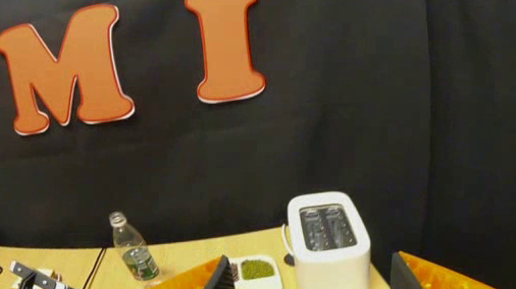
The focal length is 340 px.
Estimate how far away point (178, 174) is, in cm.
75.7
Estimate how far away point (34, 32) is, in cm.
54.3
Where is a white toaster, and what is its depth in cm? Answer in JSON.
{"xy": [326, 241], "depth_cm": 47.5}
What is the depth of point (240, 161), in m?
0.777
